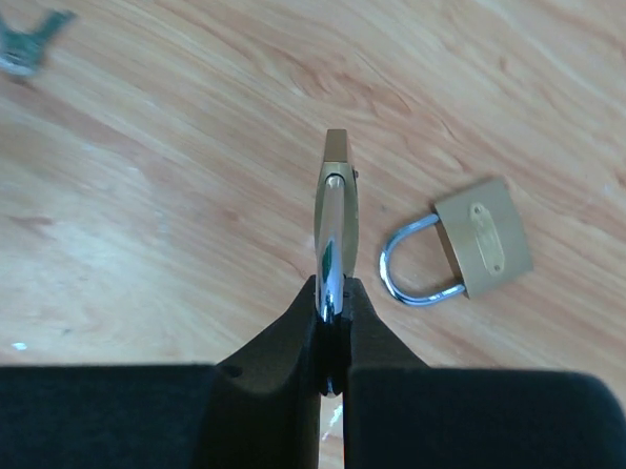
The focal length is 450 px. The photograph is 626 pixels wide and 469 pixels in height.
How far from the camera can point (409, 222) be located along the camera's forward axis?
0.972ft

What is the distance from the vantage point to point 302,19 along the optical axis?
0.289 m

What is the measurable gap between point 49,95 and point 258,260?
154 mm

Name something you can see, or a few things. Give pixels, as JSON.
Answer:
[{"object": "padlock", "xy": [332, 210]}]

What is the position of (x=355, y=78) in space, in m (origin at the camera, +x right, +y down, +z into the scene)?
(0.028, -0.102, 0.293)

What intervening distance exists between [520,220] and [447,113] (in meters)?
0.087

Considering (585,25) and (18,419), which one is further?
(585,25)

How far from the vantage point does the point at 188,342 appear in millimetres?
284

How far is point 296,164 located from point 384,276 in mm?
90

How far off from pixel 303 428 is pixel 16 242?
0.267 metres

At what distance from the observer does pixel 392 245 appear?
0.934 ft

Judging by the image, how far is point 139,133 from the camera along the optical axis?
11.05 inches

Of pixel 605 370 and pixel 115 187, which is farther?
pixel 605 370

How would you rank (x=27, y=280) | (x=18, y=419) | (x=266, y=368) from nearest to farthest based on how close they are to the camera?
(x=18, y=419), (x=266, y=368), (x=27, y=280)

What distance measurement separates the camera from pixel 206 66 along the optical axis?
28.4 centimetres

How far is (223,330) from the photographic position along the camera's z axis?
286 millimetres

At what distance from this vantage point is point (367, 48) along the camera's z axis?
29.3 cm

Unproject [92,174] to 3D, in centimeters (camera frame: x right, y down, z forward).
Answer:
(-12.9, -3.6, 27.9)
